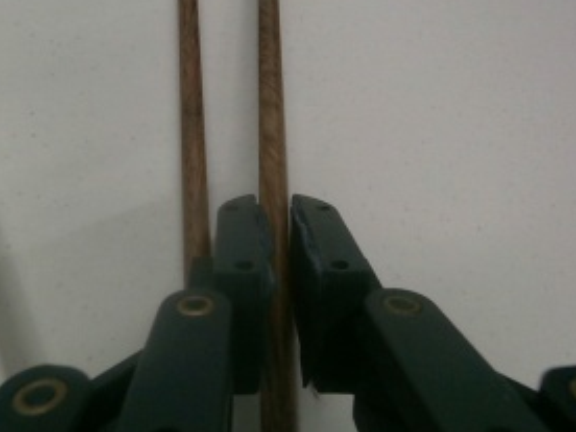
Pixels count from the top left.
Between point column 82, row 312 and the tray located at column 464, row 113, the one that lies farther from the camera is the tray located at column 464, row 113.
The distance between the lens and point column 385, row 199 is 5 in.
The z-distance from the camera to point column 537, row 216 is 6 in.
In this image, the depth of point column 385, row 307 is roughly 3 in.
